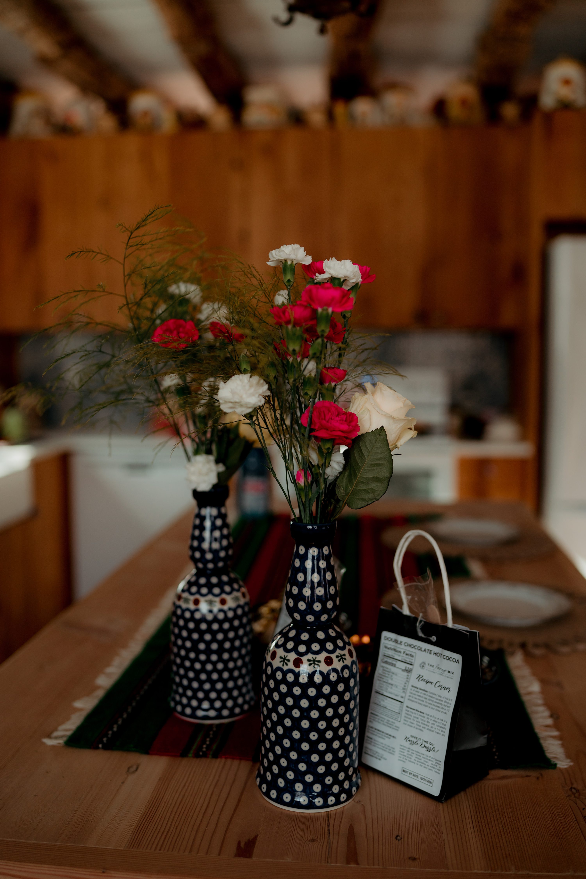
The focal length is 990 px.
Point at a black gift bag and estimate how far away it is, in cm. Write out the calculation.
Location: (423, 699)
Edges: (410, 533), (434, 799)
Span in pixels = √((434 − 410)² + (799 − 533)²) = 267 px
Real span ≈ 29.6 cm
Depth = focal length × real span ÷ span in pixels = 990 × 29.6 ÷ 267 = 109.8 cm
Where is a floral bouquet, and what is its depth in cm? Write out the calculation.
Location: (154, 348)
Edges: (120, 224), (199, 490)
Span in pixels = √((199 − 120)² + (490 − 224)²) = 277 px
Real span ≈ 35.1 cm
Depth = focal length × real span ÷ span in pixels = 990 × 35.1 ÷ 277 = 125.4 cm
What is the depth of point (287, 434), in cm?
109.6
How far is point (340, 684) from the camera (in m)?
1.067
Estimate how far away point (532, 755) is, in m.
1.147
